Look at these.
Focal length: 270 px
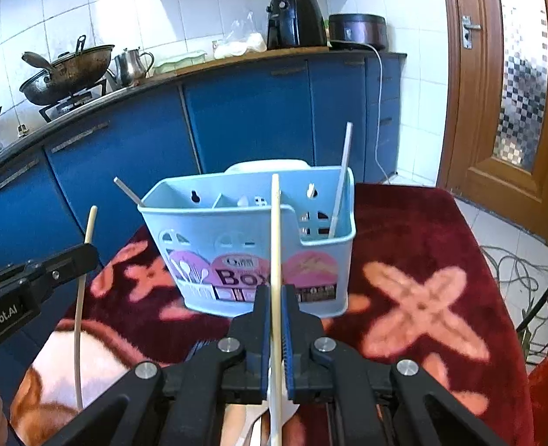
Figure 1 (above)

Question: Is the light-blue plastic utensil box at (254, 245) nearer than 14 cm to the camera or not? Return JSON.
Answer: {"value": false}

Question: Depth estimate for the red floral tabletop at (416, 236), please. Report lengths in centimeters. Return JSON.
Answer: {"value_cm": 34.3}

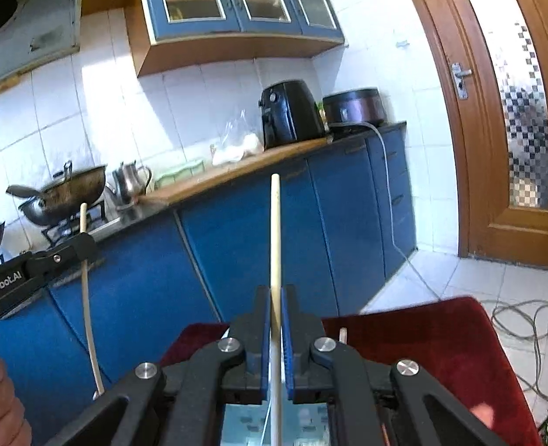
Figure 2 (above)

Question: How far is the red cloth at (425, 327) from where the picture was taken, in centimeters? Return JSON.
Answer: {"value_cm": 33.4}

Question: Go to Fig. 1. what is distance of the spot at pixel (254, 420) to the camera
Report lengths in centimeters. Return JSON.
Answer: {"value_cm": 17.3}

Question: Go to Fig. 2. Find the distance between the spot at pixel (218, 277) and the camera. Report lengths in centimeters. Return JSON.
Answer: {"value_cm": 71.6}

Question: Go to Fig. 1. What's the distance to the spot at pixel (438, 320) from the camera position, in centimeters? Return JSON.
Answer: {"value_cm": 23.1}

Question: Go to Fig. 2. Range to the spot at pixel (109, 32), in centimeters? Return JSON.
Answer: {"value_cm": 80.5}

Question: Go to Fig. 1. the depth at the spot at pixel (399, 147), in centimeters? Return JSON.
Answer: {"value_cm": 149.2}

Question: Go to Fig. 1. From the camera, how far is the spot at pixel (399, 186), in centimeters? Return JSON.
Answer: {"value_cm": 45.5}

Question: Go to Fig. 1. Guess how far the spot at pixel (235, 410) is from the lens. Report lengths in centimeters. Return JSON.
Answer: {"value_cm": 18.7}

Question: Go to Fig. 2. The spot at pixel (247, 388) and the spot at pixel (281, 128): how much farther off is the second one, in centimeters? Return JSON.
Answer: {"value_cm": 101.3}

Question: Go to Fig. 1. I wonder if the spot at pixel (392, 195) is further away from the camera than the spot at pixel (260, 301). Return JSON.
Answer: {"value": true}

